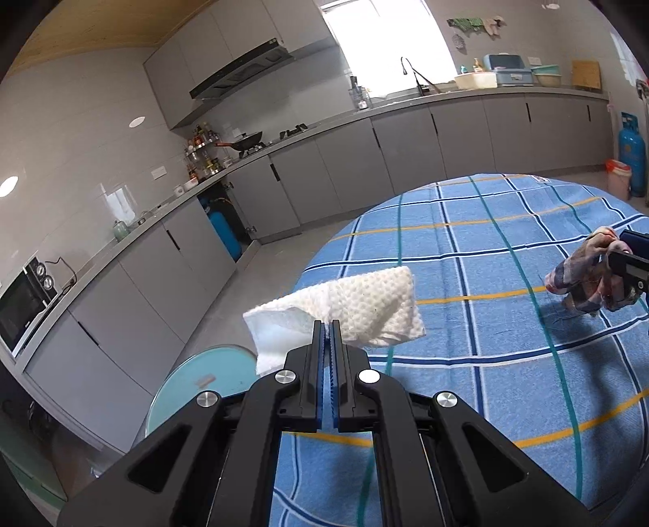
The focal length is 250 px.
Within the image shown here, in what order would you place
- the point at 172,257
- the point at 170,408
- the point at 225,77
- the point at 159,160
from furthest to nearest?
the point at 159,160 → the point at 225,77 → the point at 172,257 → the point at 170,408

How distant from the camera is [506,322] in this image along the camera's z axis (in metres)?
0.19

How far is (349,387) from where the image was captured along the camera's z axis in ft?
0.25

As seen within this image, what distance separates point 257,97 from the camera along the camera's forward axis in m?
1.94

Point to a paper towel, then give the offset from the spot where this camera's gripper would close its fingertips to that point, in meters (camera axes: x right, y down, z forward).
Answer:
[365,308], offset (0.022, -0.012, 0.005)

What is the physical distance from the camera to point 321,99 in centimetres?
188.7

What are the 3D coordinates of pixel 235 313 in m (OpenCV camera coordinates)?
(-0.565, 0.297, 1.495)

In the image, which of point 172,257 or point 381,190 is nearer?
point 172,257

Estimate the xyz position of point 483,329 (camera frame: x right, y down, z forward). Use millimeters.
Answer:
(148, 59, 195)

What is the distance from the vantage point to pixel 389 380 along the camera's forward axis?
75 mm

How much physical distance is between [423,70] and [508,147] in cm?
99.9

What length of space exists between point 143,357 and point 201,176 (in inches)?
73.85

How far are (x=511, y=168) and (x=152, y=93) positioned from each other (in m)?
3.35

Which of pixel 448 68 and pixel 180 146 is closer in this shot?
pixel 448 68

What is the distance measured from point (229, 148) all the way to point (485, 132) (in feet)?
7.39

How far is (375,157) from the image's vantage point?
1.64 meters

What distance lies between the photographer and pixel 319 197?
6.237 feet

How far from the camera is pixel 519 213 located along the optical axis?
30.1cm
